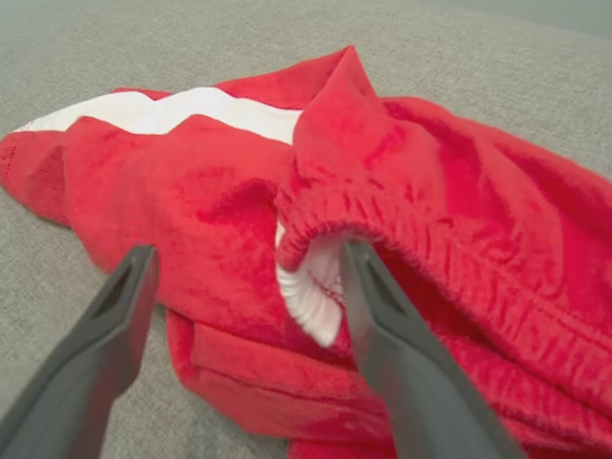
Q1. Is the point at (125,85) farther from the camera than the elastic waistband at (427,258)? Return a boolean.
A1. true

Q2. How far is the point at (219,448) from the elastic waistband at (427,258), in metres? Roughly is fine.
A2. 0.09

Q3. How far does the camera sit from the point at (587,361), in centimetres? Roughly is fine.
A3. 11

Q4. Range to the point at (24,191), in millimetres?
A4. 211

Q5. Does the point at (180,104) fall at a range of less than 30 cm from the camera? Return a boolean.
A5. true

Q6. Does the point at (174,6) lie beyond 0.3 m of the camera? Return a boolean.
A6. true

